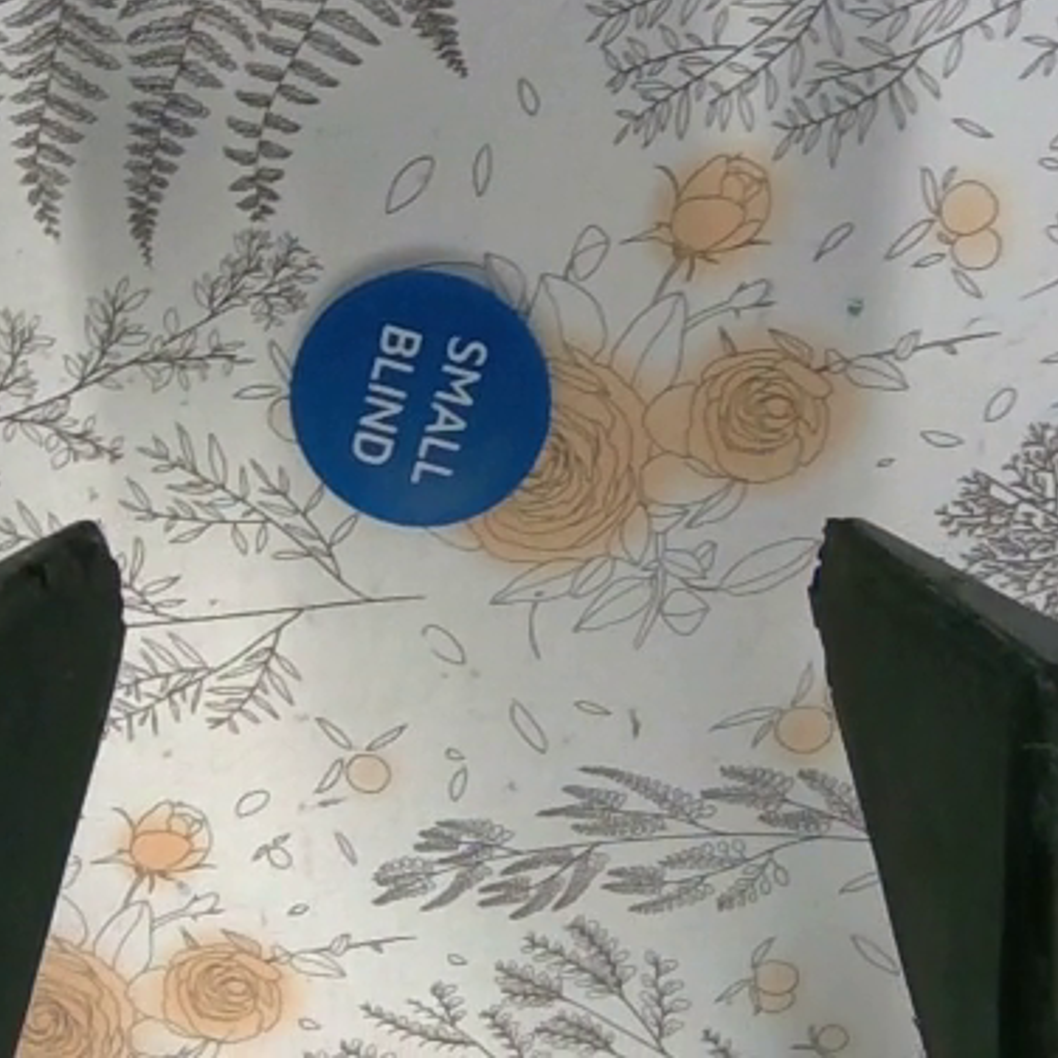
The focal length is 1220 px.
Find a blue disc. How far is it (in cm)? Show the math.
Pixel: (423, 381)
Edge pixels: (291, 398), (550, 398)
Size in pixels = 550 - 291 = 259 px
True size ≈ 4.8 cm
Depth = focal length * true size / size in pixels = 1220 * 4.8 / 259 = 22.6 cm
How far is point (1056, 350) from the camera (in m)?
0.223
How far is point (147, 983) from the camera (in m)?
0.267
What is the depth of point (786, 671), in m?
0.242
